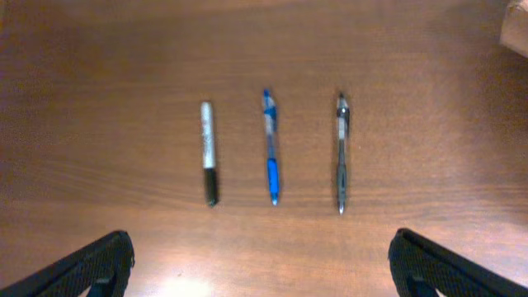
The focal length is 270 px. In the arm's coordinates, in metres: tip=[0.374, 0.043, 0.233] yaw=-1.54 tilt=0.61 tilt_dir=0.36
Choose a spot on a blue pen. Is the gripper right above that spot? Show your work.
Blue pen: at (270, 108)
Spot straight below the gripper: (306, 199)
Error right in the picture ~ -0.044 m
Error up in the picture ~ 0.112 m
Picture right, in the arm's axes = (cos(yaw), sin(yaw)) = (cos(-1.54), sin(-1.54)) = (0.031, -1.000)
Picture up, in the arm's axes = (-sin(yaw), cos(yaw)) = (1.000, 0.031)
Move = error right * picture right + error up * picture up = -0.044 * (0.031, -1.000) + 0.112 * (1.000, 0.031) = (0.111, 0.047) m
Goal = tip + move = (0.374, 0.043) + (0.111, 0.047) = (0.485, 0.090) m
Length of the move = sqrt(0.111**2 + 0.047**2) = 0.121 m
Lined up (within 0.02 m)? 0.121 >= 0.02, so no
